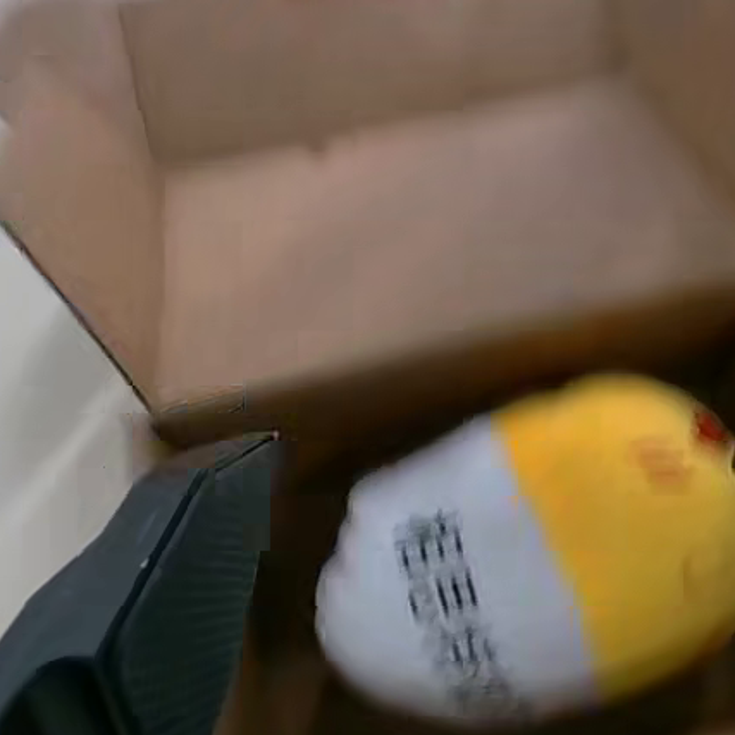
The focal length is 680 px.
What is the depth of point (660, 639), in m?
0.13
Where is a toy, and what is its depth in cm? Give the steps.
Position in the image: (603, 534)
Endpoints: (485, 415), (579, 708)
Size in the image = √((579 − 485)² + (708 − 415)²) = 308 px
Physical size ≈ 6.5 cm
Distance from the camera = focal length × physical size ÷ size in the image = 680 × 6.5 ÷ 308 = 14.4 cm
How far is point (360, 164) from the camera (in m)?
0.23
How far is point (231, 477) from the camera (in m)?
0.08
